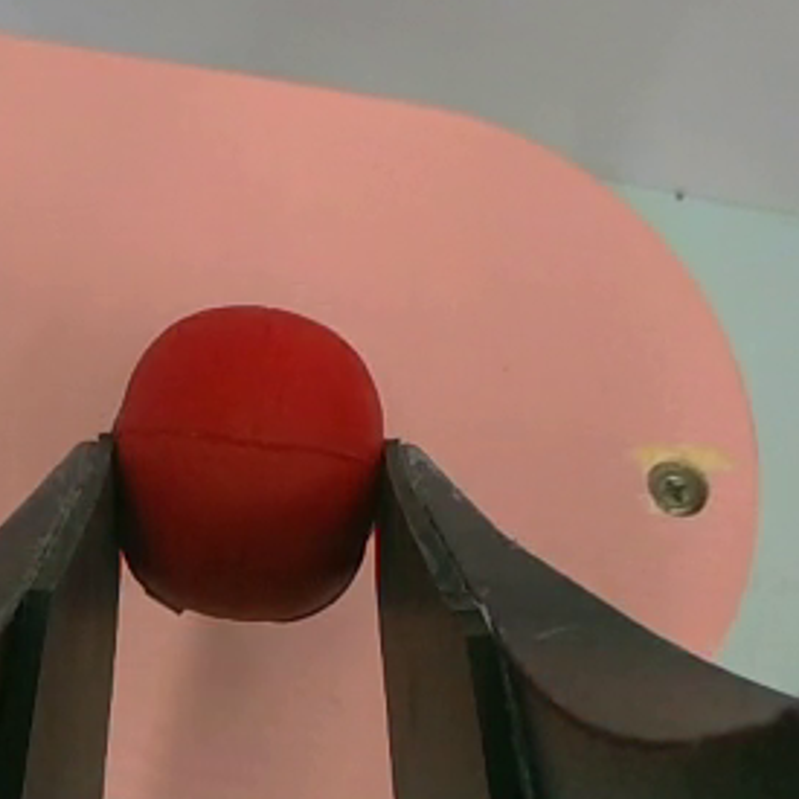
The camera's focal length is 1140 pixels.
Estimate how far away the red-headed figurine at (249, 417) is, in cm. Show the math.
Actual span: about 4.0 cm
Edge pixels: (249, 306), (249, 620)
Span in the image = 620 - 306 = 314 px
Distance = focal length * actual span / span in the image = 1140 * 4.0 / 314 = 14.5 cm
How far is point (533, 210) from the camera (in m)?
0.279
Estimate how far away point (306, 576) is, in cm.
14.2
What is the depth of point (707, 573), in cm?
23.8
